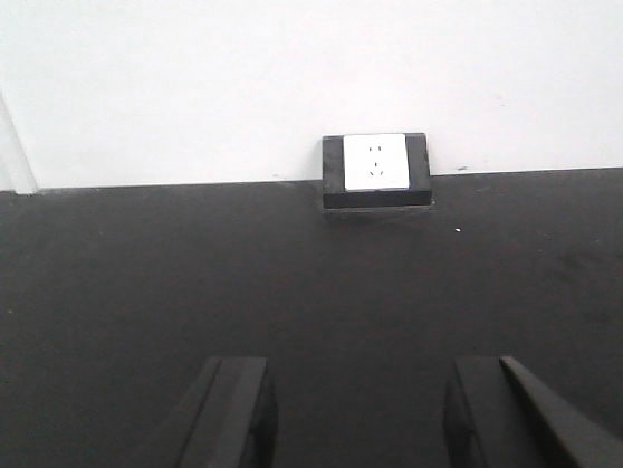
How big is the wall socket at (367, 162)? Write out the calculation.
Actual span ≈ 8.5 cm
Edges: (344, 163), (407, 161)
Span in pixels = √((407 − 344)² + (163 − 161)²) = 63 px
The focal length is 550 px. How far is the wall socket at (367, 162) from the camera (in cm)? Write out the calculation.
Distance from the camera = focal length × actual span ÷ span in pixels = 550 × 8.5 ÷ 63 = 74.2 cm
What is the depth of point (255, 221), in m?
0.723
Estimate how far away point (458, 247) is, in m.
0.658
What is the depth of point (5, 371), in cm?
51.2
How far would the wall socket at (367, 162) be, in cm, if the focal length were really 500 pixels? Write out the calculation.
Distance from the camera = focal length × actual span ÷ span in pixels = 500 × 8.5 ÷ 63 = 67.5 cm
